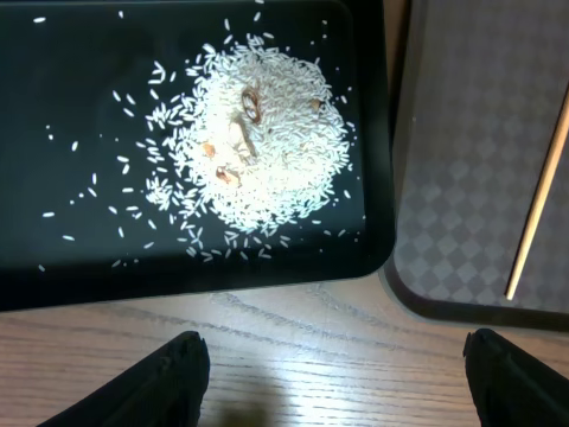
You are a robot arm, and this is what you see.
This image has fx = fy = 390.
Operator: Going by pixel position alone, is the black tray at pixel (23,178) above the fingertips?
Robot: Yes.
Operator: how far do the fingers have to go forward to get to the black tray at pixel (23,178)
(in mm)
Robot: 154 mm.
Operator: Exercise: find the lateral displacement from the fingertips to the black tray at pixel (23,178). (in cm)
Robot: Left: 19.5 cm.
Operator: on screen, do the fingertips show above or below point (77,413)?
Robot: Above.
